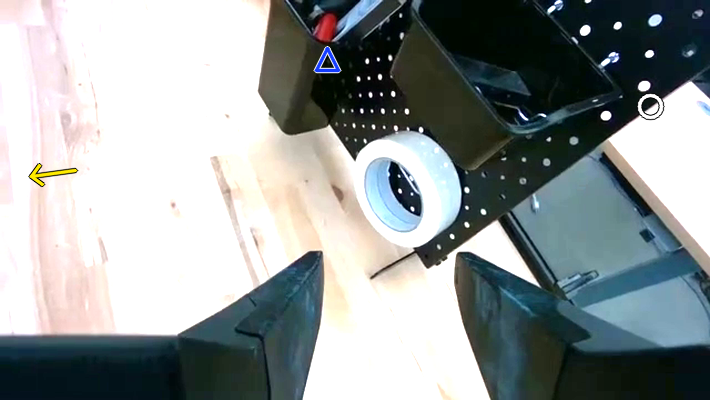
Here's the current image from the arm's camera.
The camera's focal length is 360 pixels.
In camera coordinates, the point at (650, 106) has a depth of 8.8 inches.
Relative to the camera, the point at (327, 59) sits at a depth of 13.2 inches.
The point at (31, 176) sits 13.7 inches from the camera.
